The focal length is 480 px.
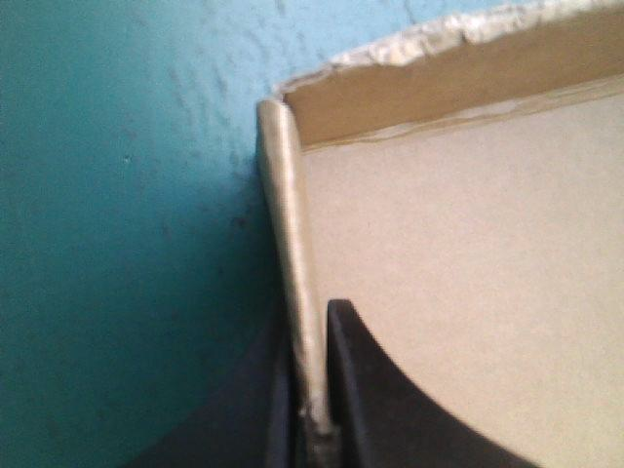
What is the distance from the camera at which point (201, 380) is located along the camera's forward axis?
181 millimetres

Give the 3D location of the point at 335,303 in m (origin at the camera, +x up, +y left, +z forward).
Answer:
(-0.022, -0.007, 0.114)

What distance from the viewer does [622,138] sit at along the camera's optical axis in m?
0.198

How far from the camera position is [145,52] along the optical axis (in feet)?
0.572

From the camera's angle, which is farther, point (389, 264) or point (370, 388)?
point (389, 264)

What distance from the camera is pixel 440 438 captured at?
0.063 metres

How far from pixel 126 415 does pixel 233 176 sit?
0.313 ft

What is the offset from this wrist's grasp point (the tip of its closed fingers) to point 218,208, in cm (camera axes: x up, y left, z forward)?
(3.2, 3.5, 5.9)

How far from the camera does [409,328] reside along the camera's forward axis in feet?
0.616

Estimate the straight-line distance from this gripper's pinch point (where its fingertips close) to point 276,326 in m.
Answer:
0.021

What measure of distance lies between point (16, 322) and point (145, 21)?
11.6cm

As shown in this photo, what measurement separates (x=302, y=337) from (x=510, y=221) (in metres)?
0.132

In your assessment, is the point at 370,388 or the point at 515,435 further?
the point at 515,435

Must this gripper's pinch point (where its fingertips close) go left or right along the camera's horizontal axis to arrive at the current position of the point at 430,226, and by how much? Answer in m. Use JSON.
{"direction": "right", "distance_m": 0.047}

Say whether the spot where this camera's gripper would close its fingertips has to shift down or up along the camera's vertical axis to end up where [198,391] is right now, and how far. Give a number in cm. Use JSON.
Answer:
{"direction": "down", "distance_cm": 3.6}

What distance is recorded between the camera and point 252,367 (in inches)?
3.39

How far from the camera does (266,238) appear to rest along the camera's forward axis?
0.181 metres

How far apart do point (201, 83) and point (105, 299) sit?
0.281 ft

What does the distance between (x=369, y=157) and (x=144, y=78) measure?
0.284 feet

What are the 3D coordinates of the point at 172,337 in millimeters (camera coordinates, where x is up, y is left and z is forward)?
(-47, 50, 178)

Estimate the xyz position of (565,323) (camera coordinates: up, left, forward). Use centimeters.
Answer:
(-4.7, -10.5, 20.0)

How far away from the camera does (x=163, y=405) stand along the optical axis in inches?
7.03

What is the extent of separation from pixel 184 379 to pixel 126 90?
4.24 inches

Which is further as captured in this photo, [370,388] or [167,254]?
[167,254]

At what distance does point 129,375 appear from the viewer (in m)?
0.176
